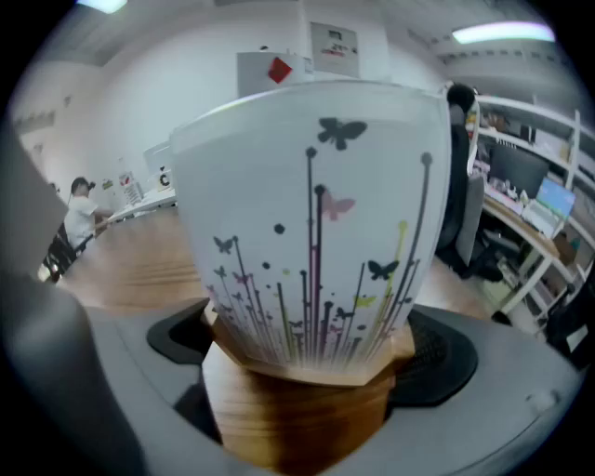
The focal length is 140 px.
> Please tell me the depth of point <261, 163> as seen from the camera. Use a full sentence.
From where the picture was taken, point <261, 163> is about 1.7 inches away.
